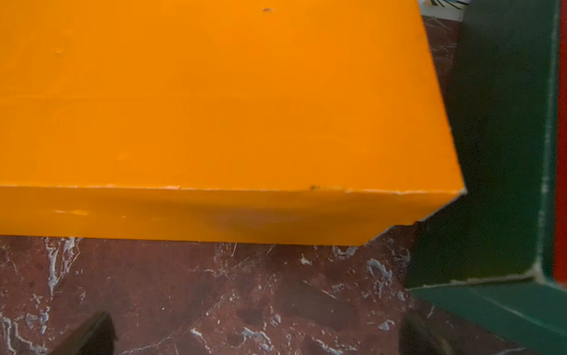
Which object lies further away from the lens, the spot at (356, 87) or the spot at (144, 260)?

The spot at (144, 260).

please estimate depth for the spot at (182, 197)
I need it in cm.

Roughly 11.5 centimeters.

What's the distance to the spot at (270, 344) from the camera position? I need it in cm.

Roughly 19.9 centimeters.

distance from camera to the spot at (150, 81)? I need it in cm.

Roughly 12.2 centimeters.

